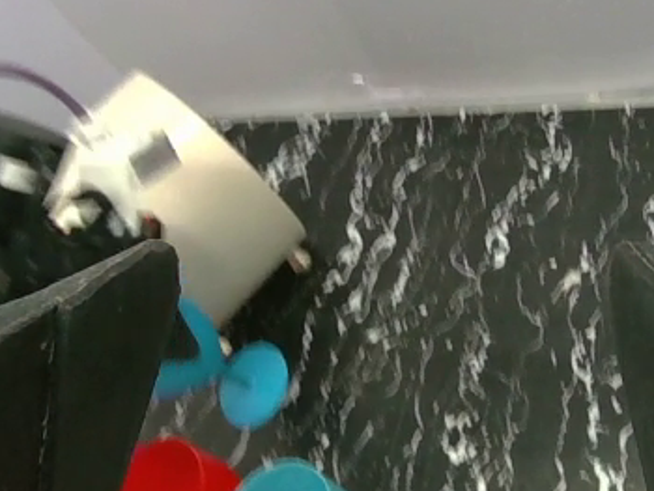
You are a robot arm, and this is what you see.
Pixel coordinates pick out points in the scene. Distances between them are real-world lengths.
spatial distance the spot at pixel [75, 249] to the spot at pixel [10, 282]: 4.7 centimeters.
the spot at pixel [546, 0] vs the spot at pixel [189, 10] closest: The spot at pixel [546, 0].
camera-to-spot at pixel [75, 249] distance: 47.8 centimeters.
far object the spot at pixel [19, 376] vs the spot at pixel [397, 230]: The spot at pixel [397, 230].
